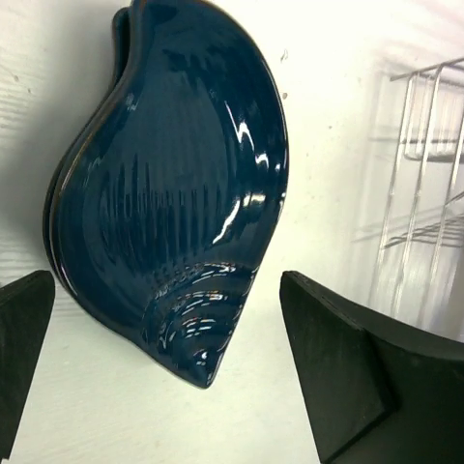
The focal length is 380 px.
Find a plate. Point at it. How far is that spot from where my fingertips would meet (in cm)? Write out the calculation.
Where the fingertips would meet: pixel (165, 278), depth ~ 14.9 cm
Plate: pixel (178, 174), depth ~ 19.0 cm
Forward = object depth - fingertip depth = 19.0 - 14.9 = 4.1 cm
Right of the fingertips ~ 0.5 cm
Down from the fingertips ~ -4.8 cm
Total distance = sqrt(forward**2 + right**2 + down**2) = sqrt(4.1**2 + 0.5**2 + (-4.8)**2) = 6.3 cm
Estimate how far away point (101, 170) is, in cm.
16.8
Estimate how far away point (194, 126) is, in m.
0.188
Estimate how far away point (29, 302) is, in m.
0.126
